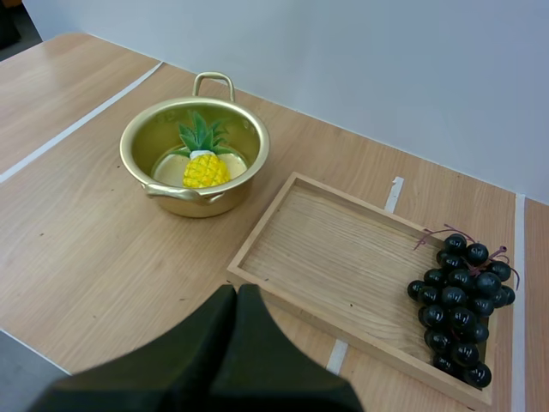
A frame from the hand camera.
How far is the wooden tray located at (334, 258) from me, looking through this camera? 373 millimeters
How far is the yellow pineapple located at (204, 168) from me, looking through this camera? 377 millimeters
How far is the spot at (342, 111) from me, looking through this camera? 509 millimeters
